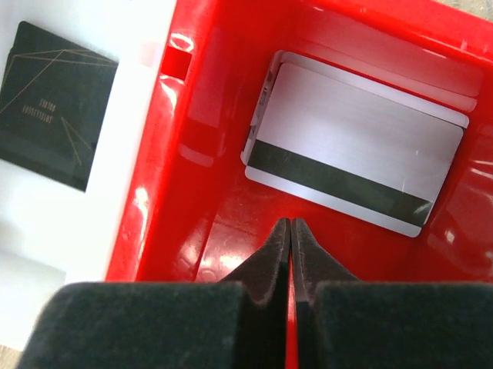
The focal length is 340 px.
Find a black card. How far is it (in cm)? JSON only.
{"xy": [58, 81], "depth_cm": 15.7}
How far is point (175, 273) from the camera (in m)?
0.130
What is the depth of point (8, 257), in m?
0.180
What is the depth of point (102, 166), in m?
0.088
